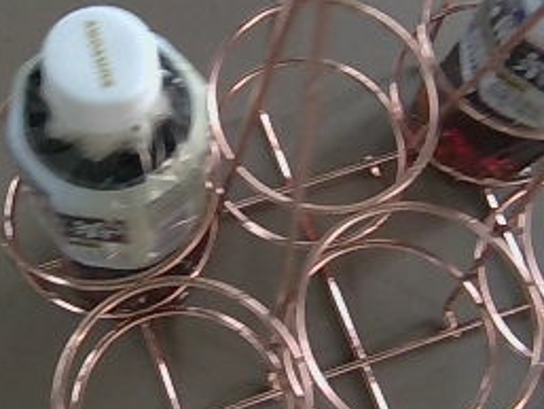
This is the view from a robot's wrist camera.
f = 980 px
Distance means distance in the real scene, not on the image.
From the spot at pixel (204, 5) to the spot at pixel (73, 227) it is 22 centimeters.
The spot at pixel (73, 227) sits 31 centimeters from the camera.
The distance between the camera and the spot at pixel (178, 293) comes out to 45 centimeters.
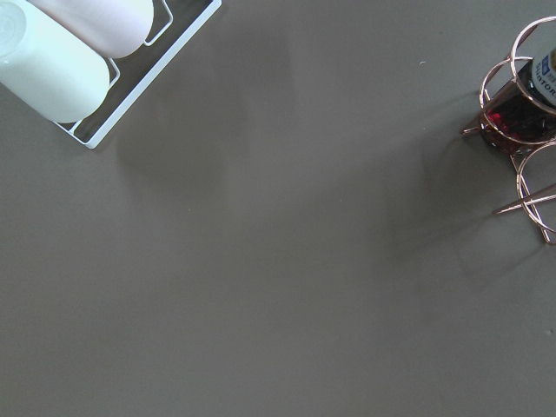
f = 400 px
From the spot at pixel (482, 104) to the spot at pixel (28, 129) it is 49 centimeters.
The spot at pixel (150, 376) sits 38 centimeters from the camera.
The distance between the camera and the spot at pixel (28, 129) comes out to 44 centimeters.
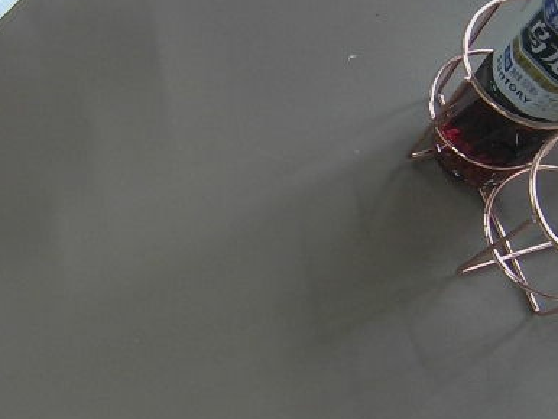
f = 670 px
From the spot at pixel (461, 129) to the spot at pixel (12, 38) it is 32 centimeters.
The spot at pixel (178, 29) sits 50 centimeters from the camera.
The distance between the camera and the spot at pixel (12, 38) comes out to 48 centimeters.
